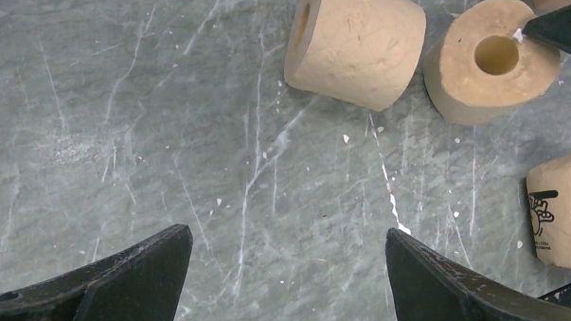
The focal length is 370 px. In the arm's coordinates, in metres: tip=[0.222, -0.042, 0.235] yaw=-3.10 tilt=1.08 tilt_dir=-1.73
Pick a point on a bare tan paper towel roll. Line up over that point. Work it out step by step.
Bare tan paper towel roll: pixel (356, 32)
Going straight down, the gripper lands at: (228, 247)
Gap right in the image ≈ 0.093 m
Gap up in the image ≈ 0.188 m
Image right, in the arm's axes = (cos(yaw), sin(yaw)) = (cos(-3.10), sin(-3.10)) = (-0.999, -0.042)
Image up, in the arm's axes = (-sin(yaw), cos(yaw)) = (0.042, -0.999)
Move = gap right × image right + gap up × image up = 0.093 × (-0.999, -0.042) + 0.188 × (0.042, -0.999) = (-0.085, -0.192) m
Goal = tip + move = (0.222, -0.042) + (-0.085, -0.192) = (0.137, -0.234) m
Distance to move = √((-0.085)² + (-0.192)²) = 0.210 m
Lined up to begin with (within 0.02 m)? 0.210 ≥ 0.02, so no
